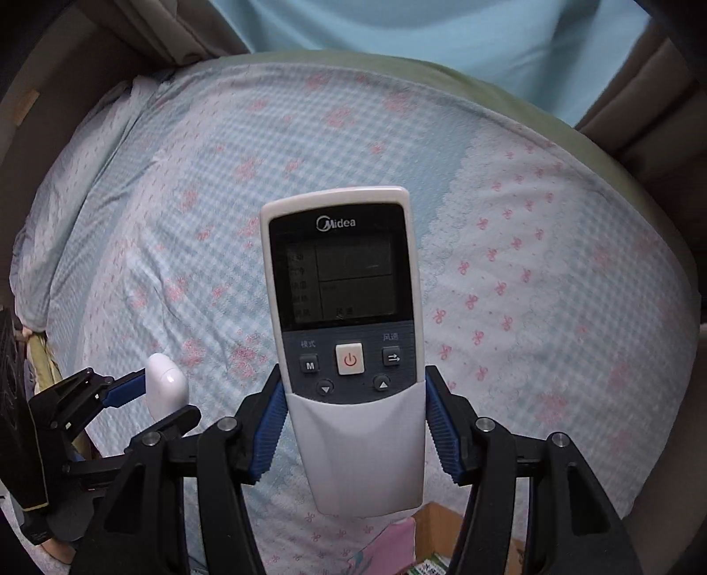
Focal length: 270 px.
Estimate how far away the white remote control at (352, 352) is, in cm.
10.0
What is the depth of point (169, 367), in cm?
13.8
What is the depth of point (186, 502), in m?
0.29
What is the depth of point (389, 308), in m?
0.09
